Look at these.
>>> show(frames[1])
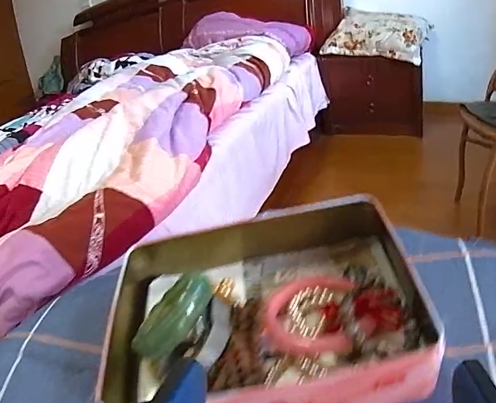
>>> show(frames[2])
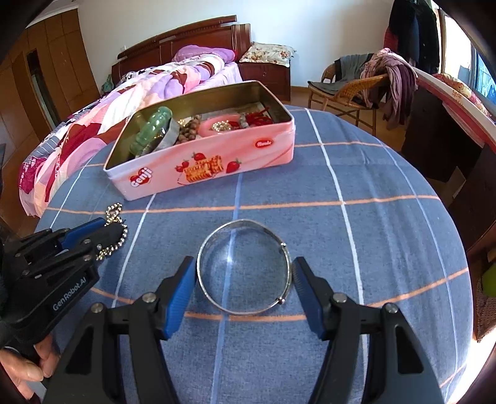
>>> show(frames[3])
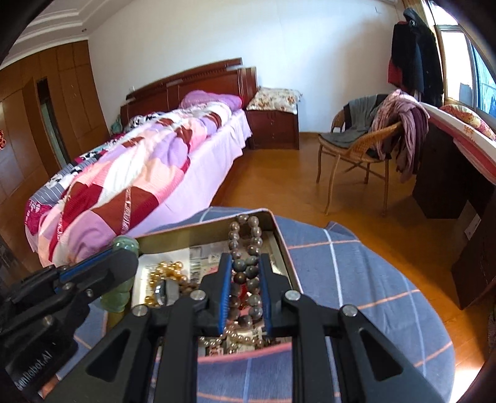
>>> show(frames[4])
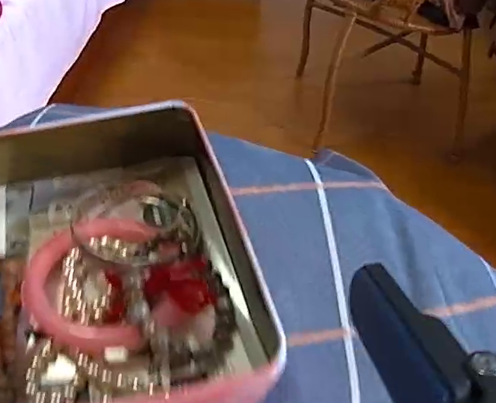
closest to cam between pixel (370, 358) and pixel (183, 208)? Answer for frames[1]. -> pixel (370, 358)
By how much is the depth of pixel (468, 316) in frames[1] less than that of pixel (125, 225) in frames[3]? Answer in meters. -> 0.271 m
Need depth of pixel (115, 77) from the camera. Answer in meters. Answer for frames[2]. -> about 1.767 m
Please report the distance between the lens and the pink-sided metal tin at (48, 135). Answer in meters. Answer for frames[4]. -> about 0.222 m
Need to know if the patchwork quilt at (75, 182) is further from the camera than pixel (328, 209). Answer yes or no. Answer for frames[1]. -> yes
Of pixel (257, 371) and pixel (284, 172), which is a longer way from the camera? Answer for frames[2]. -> pixel (284, 172)
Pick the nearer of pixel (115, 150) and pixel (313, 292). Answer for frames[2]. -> pixel (313, 292)
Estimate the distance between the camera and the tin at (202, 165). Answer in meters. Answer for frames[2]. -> about 0.171 m
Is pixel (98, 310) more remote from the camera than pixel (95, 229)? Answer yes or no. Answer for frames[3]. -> no
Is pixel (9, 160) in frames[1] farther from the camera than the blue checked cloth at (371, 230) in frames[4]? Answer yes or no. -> yes
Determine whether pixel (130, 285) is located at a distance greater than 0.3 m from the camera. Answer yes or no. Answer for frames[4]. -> no
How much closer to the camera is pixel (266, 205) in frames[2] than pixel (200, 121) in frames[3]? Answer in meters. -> 0.946 m
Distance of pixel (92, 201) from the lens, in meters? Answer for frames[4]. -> about 0.243 m
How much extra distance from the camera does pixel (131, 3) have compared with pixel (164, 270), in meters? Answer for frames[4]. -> about 1.625 m
